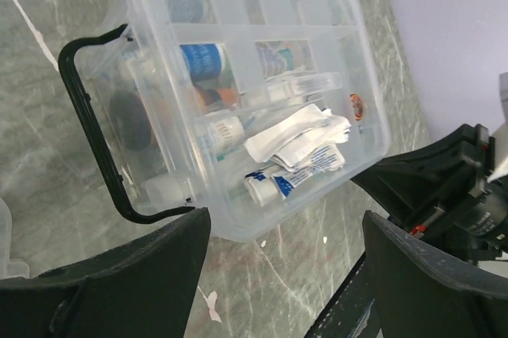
the dark handle @ (96, 148) offset left or right of the gripper - 0.106 metres to the left
the dark handle @ (96, 148) depth along approach from the gripper tips - 0.042 metres
